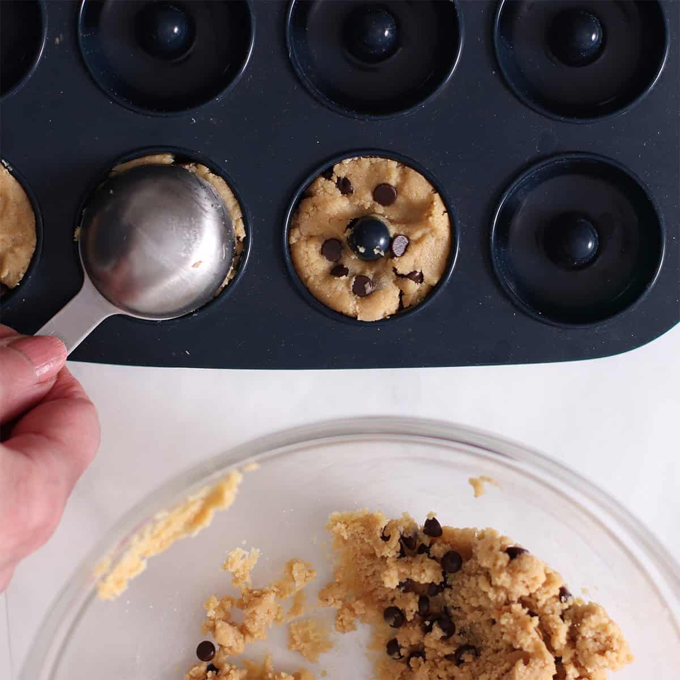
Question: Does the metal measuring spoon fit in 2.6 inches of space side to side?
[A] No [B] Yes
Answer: B

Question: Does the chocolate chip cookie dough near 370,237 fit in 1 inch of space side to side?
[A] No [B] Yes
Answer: A

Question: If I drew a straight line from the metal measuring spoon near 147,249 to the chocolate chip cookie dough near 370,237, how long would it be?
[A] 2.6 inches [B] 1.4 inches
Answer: A

